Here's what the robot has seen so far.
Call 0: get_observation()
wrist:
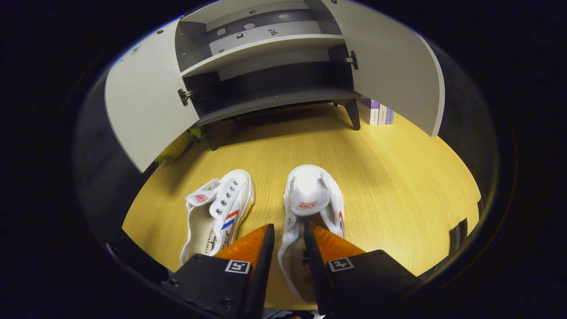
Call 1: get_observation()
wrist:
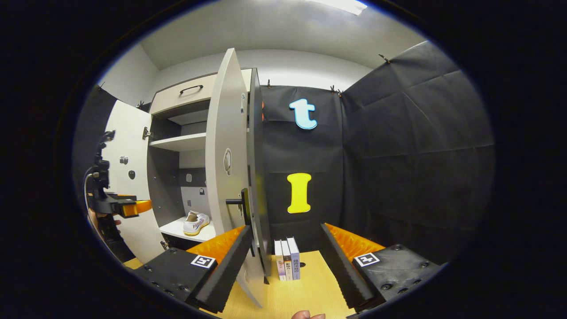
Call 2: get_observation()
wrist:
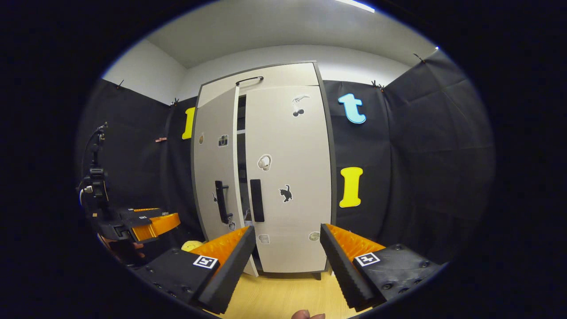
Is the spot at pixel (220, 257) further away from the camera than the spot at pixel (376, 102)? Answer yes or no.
No.
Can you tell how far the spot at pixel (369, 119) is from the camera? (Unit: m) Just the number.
0.89
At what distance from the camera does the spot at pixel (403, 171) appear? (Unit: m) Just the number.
0.74
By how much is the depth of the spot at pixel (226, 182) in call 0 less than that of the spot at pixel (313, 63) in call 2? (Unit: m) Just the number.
0.22
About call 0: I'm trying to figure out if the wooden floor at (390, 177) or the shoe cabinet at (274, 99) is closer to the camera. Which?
wooden floor
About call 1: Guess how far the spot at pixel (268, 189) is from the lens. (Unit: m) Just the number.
0.95
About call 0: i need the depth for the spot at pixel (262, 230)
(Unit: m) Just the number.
0.13
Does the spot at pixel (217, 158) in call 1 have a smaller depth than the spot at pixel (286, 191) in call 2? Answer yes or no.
Yes.
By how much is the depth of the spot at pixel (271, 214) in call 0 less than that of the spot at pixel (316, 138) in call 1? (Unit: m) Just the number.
0.78
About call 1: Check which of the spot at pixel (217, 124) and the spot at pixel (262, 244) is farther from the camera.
spot at pixel (262, 244)
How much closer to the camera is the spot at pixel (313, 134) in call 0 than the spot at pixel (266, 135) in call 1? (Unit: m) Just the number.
0.56
